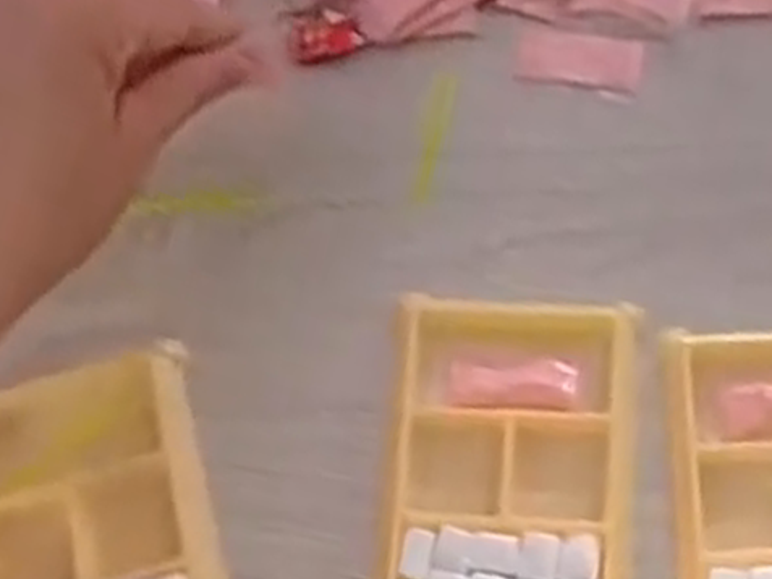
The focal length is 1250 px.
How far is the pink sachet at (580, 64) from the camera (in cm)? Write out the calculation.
Opposite edges: (517, 50), (643, 68)
Physical size ~ 4.4 cm
Size in pixels = sqrt((643 - 517)**2 + (68 - 50)**2) = 127 px
Depth = focal length * physical size / size in pixels = 1250 * 4.4 / 127 = 43.3 cm
